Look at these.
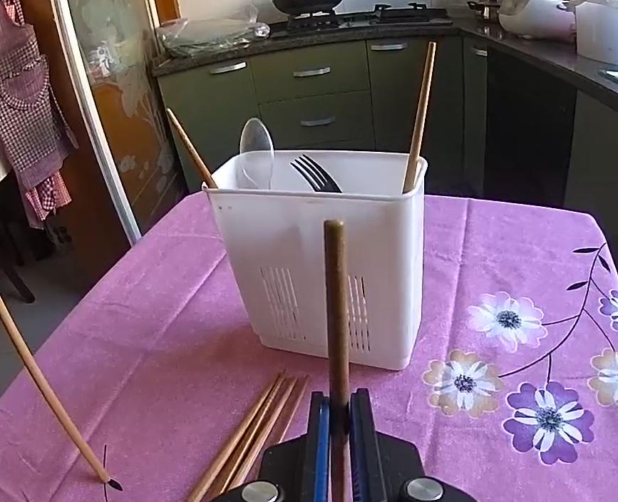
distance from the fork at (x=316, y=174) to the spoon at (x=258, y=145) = 2.2 inches
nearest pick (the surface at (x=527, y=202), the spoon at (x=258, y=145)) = the spoon at (x=258, y=145)
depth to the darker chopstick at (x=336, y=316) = 4.3 inches
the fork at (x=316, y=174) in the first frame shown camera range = 12.0 inches
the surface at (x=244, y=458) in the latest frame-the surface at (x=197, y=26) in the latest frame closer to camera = the surface at (x=244, y=458) in the latest frame
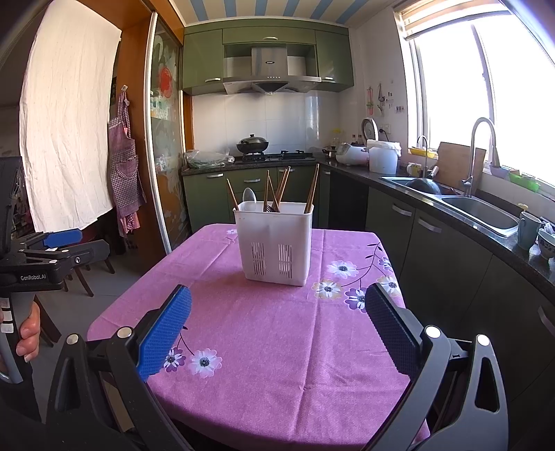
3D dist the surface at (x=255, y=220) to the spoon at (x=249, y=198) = 2.8 inches
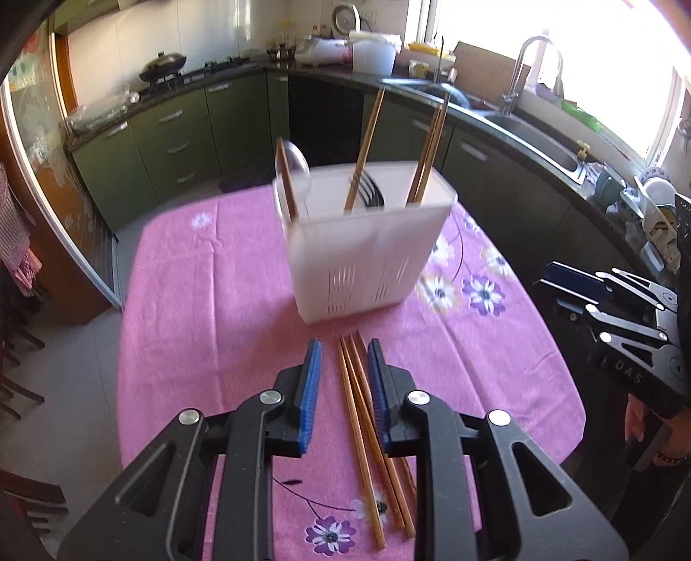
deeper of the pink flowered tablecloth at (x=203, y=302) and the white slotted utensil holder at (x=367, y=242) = the pink flowered tablecloth
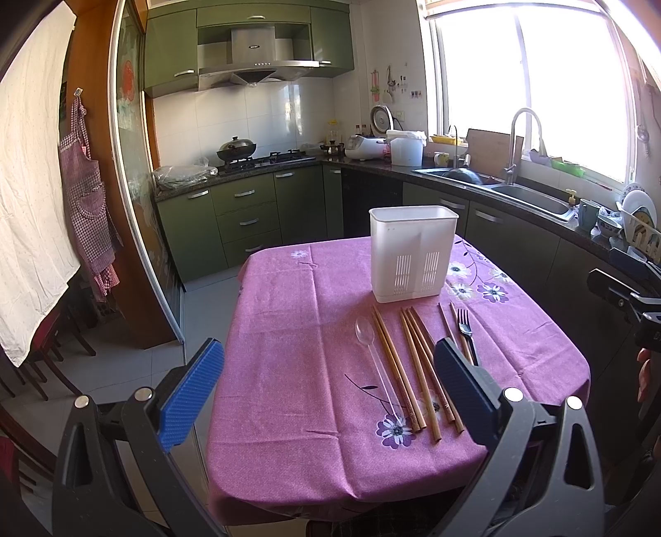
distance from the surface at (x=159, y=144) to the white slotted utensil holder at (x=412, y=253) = 88.2 inches
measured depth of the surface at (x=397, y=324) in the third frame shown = 12.0 inches
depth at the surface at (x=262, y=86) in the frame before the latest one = 50.0 inches
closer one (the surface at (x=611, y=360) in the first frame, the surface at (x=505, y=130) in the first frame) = the surface at (x=611, y=360) in the first frame
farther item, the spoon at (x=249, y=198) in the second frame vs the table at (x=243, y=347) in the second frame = the spoon
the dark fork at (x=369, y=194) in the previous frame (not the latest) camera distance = 8.8 inches
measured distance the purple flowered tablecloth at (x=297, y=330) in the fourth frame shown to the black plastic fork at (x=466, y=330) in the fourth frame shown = 10.8 inches
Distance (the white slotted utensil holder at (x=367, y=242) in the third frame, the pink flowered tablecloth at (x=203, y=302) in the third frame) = 9.0 inches
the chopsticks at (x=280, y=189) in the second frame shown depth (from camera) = 16.2 inches
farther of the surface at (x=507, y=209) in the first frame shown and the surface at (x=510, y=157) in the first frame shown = the surface at (x=510, y=157) in the first frame shown
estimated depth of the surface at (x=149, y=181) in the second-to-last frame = 48.4 inches
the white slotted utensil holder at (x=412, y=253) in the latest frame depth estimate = 15.4 inches
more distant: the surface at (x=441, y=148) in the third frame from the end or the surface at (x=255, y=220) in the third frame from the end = the surface at (x=441, y=148) in the third frame from the end
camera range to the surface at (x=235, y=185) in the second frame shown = 74.7 inches
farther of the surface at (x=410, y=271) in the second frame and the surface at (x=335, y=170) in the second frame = the surface at (x=335, y=170) in the second frame
